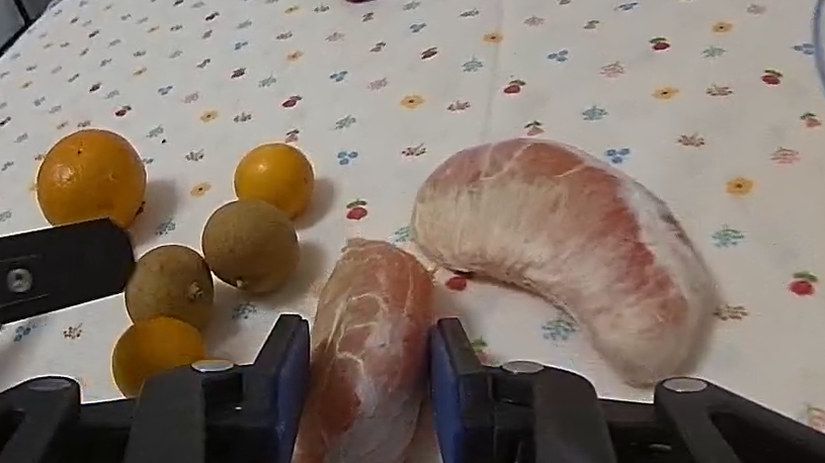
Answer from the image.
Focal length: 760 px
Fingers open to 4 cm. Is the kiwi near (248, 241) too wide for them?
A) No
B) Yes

A

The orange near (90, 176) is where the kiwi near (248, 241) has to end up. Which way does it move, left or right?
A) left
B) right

A

